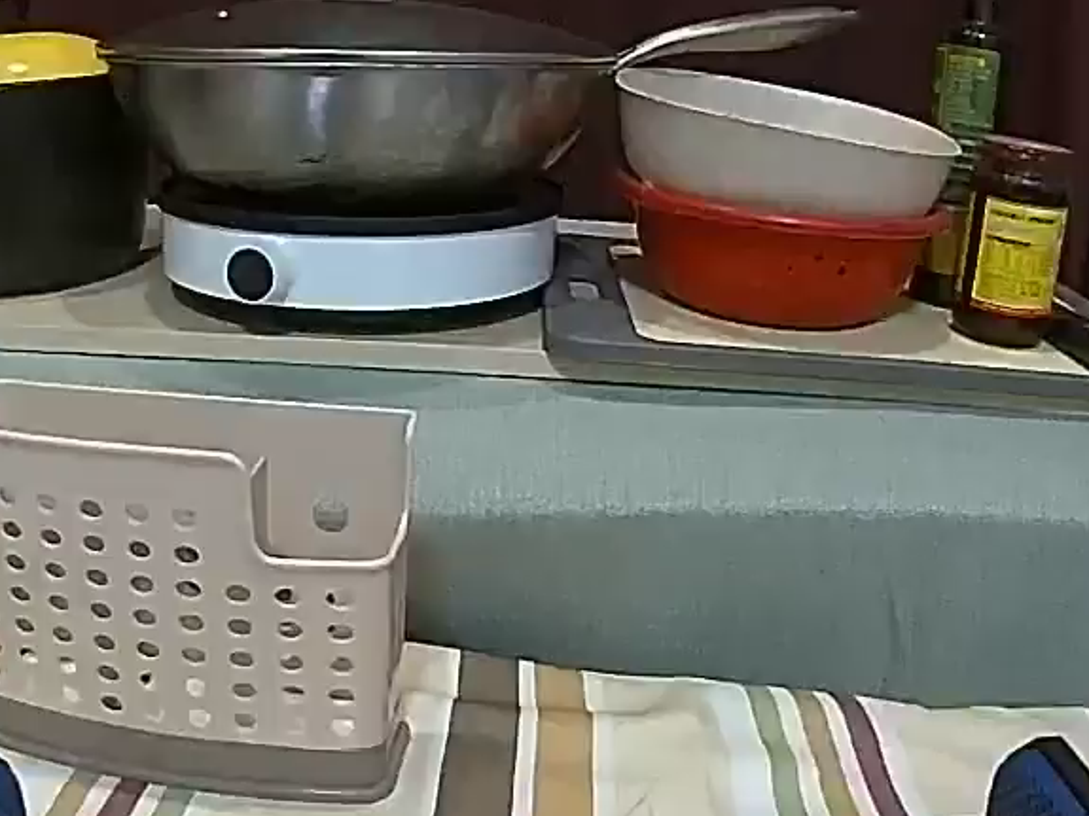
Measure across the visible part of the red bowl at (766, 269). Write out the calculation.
Real size ~ 17.0 cm
Edge pixels: (640, 243), (911, 276)
Apparent size = sqrt((911 - 640)**2 + (276 - 243)**2) = 273 px
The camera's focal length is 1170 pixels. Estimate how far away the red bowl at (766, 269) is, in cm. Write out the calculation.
Distance from the camera = focal length * real size / apparent size = 1170 * 17.0 / 273 = 72.9 cm
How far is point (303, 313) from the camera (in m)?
0.68
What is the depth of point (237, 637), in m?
0.43
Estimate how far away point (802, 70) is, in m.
1.01
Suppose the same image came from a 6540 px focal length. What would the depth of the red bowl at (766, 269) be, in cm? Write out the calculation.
Distance from the camera = focal length * real size / apparent size = 6540 * 17.0 / 273 = 407.3 cm
